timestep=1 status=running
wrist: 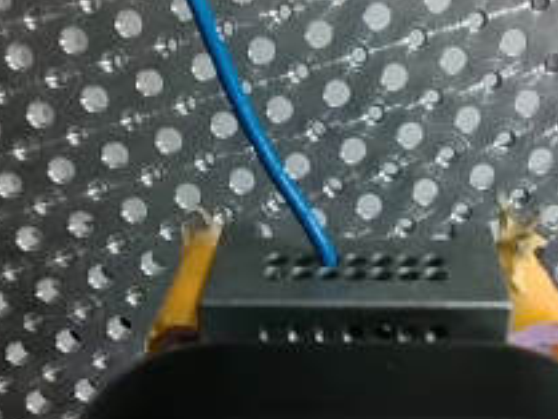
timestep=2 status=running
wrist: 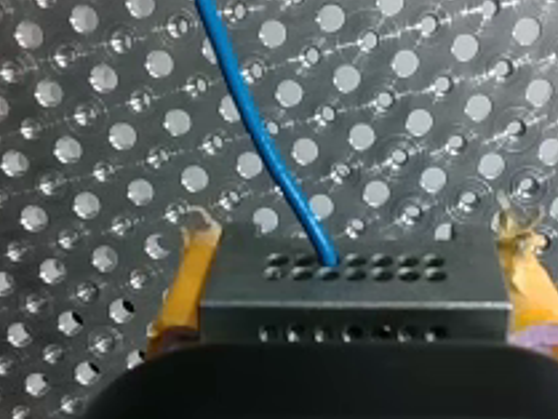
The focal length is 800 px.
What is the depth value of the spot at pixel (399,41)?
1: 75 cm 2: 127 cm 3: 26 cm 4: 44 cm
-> 3
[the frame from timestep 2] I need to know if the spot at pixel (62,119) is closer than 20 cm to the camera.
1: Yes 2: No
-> 2
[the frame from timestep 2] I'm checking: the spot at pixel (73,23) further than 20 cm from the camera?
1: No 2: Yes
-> 2
